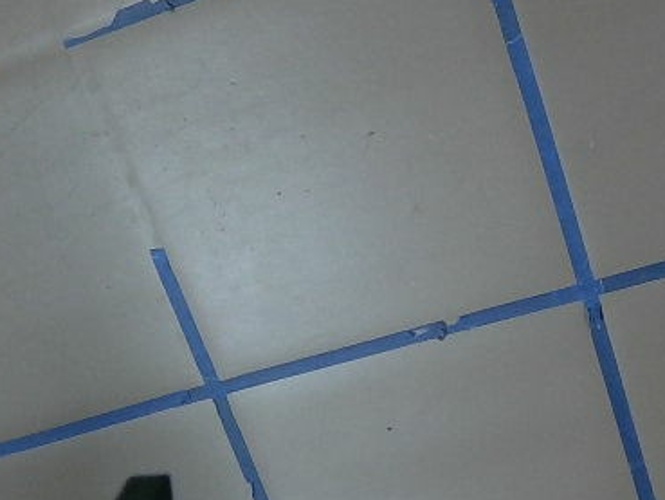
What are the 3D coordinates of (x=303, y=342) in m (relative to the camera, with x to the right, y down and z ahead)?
(-0.018, 0.058, 0.537)

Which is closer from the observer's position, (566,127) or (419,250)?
(566,127)

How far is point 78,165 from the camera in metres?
0.519

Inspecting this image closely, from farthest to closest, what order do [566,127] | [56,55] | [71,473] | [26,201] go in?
[71,473] > [26,201] > [56,55] > [566,127]

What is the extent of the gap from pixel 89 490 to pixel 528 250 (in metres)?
0.346

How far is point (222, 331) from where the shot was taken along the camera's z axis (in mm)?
543

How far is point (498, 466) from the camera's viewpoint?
1.794 feet

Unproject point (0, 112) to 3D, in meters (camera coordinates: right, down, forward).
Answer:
(-0.203, -0.084, 0.515)

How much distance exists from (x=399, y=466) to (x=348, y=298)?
121 mm

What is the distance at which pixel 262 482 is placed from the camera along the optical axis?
0.578 m

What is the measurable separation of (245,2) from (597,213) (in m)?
0.236

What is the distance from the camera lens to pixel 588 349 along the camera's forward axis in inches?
20.10

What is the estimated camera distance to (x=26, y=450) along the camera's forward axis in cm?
59.8

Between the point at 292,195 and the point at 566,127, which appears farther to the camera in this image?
the point at 292,195

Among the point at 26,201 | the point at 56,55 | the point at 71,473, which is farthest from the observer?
the point at 71,473

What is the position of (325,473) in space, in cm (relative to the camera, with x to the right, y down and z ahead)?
(-0.4, 14.7, 56.8)

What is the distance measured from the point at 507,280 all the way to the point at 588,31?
0.500 feet

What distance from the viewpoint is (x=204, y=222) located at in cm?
52.0

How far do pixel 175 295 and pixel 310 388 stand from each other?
105 mm

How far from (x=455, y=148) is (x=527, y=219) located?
6.0cm

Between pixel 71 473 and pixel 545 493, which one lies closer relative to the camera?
pixel 545 493

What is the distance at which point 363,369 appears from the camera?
1.763 feet

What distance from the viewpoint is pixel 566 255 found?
492 mm
